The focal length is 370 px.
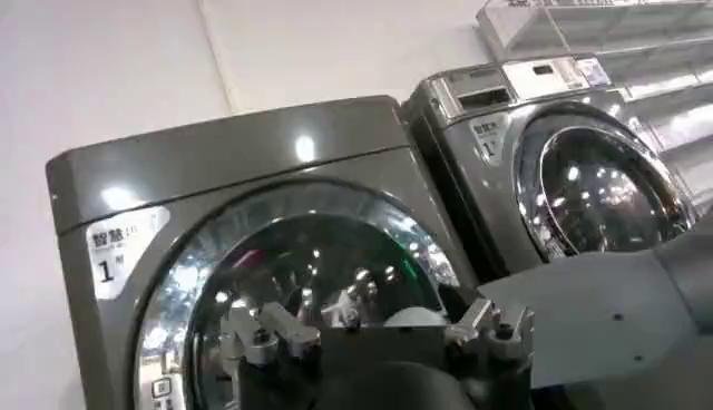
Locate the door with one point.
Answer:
[312, 279]

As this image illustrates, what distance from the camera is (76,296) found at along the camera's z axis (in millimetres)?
559

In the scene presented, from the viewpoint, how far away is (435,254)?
706mm

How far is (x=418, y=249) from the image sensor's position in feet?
2.319

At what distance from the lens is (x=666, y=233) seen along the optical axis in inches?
38.18

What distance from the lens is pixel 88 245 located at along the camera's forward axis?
570 millimetres
